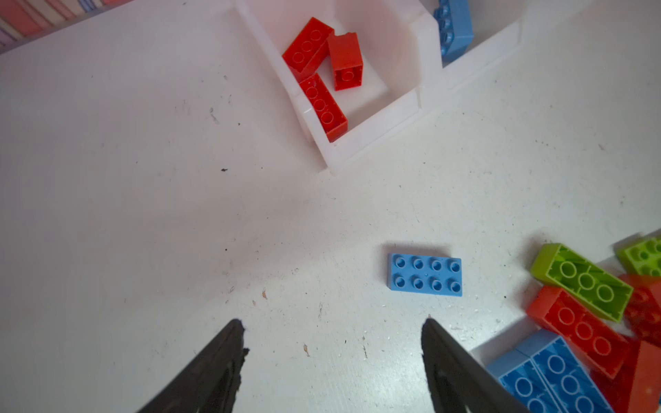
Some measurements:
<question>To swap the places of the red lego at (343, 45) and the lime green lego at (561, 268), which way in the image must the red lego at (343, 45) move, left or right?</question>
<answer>right</answer>
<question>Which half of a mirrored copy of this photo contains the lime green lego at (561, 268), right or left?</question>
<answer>left</answer>
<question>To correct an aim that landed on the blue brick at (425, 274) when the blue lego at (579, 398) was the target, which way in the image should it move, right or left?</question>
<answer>right</answer>
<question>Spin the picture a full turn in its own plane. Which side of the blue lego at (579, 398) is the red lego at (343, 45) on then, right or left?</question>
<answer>left</answer>
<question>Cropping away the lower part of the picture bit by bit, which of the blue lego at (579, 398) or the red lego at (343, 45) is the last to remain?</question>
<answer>the red lego</answer>
